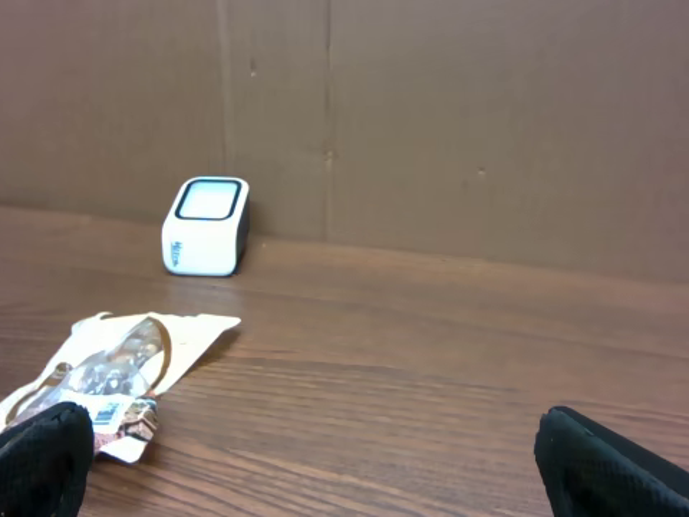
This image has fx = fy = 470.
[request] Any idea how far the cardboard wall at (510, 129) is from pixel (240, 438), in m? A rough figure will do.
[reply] 0.45 m.
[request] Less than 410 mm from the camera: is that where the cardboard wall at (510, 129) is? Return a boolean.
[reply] False
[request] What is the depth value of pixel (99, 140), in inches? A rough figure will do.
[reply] 27 in.
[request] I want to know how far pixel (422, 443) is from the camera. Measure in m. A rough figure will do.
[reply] 0.34 m.
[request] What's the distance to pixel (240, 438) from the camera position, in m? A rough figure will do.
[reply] 0.33 m.
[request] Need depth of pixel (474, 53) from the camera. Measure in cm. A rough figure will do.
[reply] 53 cm.
